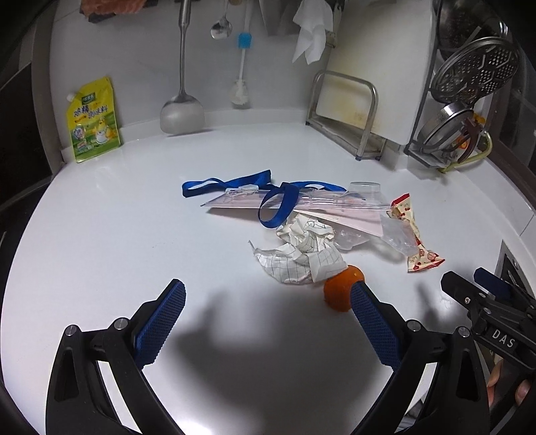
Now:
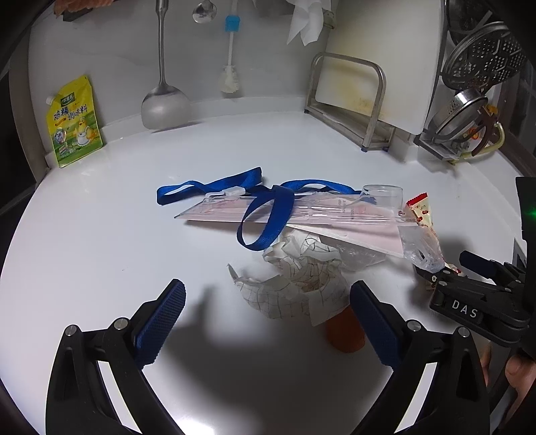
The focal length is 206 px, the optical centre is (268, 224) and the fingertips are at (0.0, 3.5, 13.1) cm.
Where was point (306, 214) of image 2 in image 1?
[308, 202]
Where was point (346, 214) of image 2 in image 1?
[338, 204]
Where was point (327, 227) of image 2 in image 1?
[324, 213]
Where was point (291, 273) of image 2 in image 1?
[296, 242]
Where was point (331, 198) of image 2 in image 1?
[327, 193]
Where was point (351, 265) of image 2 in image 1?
[343, 244]
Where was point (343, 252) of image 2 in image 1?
[336, 232]
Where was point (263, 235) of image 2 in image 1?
[276, 216]
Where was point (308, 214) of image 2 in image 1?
[309, 202]
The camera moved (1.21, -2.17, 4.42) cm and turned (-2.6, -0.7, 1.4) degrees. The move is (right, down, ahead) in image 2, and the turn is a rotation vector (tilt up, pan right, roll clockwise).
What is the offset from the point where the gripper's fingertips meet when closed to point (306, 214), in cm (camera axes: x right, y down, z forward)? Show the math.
In image 1: (308, 202)
Lens distortion: small
With the camera's turn undone = (308, 202) rotated by (2.6, 0.7, -1.4) degrees = (310, 191)
Disparity in y = 191 - 214 = -23 px
Pixels from centre = 191 - 224 = -33 px
Depth = (focal length * move down - pixels from centre * move ahead) / disparity = (206 * (-2.17) - (-33) * 4.42) / (-23) = (-447.02 - (-145.86)) / (-23) = -301.16 / (-23) = 13.1 cm
Right of the camera = (x - centre x) * depth / focal length = (306 - 268) * 13.1 / 206 = 2.4 cm
Down from the camera = (y - centre y) * depth / focal length = (214 - 224) * 13.1 / 206 = -0.6 cm
Offset = (right, down, depth) - fingertips = (2.4, -0.6, 13.1) - (0.0, 3.5, 13.1) = (2.4, -4.1, 0.0) cm
Would the fingertips close on that exact spot? no
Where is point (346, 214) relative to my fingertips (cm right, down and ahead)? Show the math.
In image 1: (338, 204)
Lens distortion: small
With the camera's turn undone = (338, 204) rotated by (2.6, 0.7, -1.4) degrees = (341, 193)
Disparity in y = 193 - 214 = -21 px
Pixels from centre = 193 - 224 = -31 px
Depth = (focal length * move down - pixels from centre * move ahead) / disparity = (206 * (-2.17) - (-31) * 4.42) / (-21) = (-447.02 - (-137.02)) / (-21) = -310 / (-21) = 14.8 cm
Right of the camera ≈ 6.0 cm
Down from the camera ≈ -0.7 cm
Offset = (right, down, depth) - fingertips = (6.0, -0.7, 14.8) - (0.0, 3.5, 13.1) = (6.0, -4.2, 1.7) cm
Would the fingertips close on that exact spot? no
